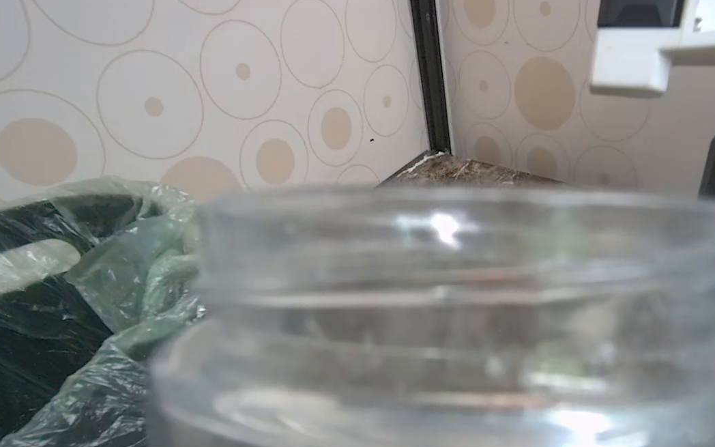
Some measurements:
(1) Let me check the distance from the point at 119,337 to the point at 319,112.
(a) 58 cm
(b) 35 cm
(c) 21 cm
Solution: (a)
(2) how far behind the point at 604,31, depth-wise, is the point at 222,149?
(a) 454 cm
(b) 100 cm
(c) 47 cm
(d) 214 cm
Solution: (c)
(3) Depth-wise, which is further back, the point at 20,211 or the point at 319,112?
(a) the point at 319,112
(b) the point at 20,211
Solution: (a)
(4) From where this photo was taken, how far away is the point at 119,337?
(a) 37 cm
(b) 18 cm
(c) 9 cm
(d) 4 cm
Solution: (b)
